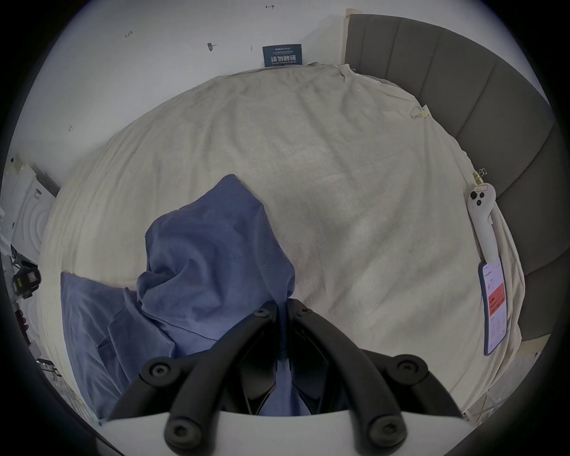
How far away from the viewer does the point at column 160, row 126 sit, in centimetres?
33.3 centimetres
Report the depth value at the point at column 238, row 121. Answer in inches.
10.9 inches
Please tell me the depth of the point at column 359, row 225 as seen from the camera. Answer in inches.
6.8 inches
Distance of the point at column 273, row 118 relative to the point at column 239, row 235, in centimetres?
23.4 centimetres
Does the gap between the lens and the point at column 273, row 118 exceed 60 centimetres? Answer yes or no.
No
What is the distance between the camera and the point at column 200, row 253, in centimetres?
16.0 centimetres
